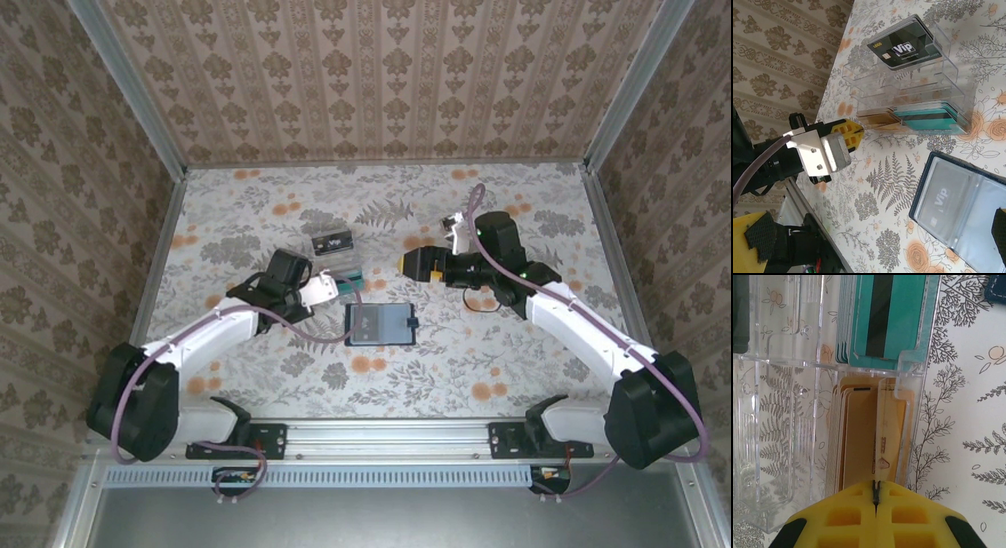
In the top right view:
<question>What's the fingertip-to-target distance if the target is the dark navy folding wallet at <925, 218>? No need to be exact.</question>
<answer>0.23 m.</answer>
